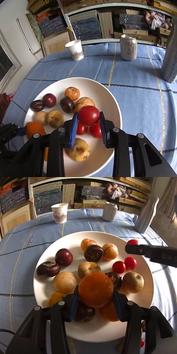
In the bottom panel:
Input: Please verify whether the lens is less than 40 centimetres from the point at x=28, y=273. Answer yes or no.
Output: yes
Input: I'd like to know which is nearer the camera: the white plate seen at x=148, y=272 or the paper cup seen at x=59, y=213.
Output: the white plate
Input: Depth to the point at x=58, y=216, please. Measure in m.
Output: 0.289 metres
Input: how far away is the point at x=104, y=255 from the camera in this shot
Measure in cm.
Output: 18.8 centimetres
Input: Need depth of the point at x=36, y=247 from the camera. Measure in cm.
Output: 23.2 centimetres
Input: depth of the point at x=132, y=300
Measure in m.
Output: 0.146 metres
